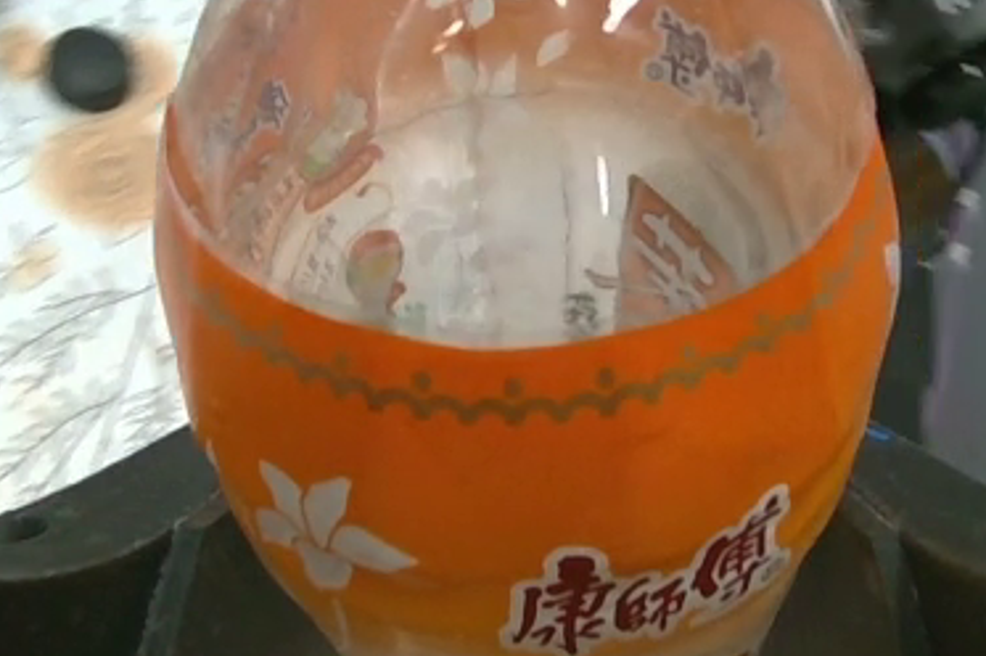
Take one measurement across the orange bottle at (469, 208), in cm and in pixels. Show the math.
Real size ≈ 5.4 cm
Edges: (159, 208), (892, 208)
Size in the image = 892 - 159 = 733 px
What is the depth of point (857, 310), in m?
0.074
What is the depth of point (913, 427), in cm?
46.5
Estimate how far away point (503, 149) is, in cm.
6.5
